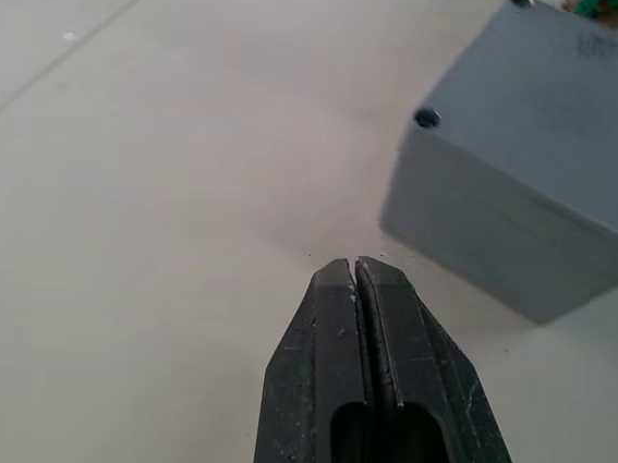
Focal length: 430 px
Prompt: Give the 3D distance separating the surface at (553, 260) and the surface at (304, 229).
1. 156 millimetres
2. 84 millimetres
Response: 2.

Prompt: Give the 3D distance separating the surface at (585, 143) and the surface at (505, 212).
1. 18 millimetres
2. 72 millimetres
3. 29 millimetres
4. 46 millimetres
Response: 3.

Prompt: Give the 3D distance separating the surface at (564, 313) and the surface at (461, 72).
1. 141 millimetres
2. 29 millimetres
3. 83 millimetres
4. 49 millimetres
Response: 3.

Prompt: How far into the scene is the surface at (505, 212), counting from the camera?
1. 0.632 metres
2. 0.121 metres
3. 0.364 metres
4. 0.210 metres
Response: 2.

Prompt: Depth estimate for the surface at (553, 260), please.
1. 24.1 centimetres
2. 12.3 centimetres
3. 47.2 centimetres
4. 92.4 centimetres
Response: 2.

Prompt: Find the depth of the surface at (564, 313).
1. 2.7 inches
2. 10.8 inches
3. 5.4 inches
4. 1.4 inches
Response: 3.

